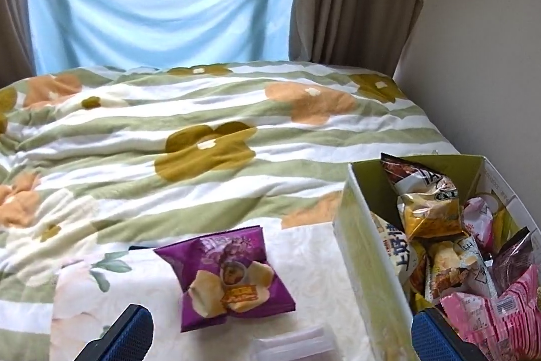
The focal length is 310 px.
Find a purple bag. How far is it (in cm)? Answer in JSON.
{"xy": [224, 274], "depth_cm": 31.4}
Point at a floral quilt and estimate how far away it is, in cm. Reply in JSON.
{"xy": [53, 171], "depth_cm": 67.6}
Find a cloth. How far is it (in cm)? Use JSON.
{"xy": [357, 5], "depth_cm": 105.2}
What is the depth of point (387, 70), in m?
1.28
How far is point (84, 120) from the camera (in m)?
0.74
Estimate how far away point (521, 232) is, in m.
0.30
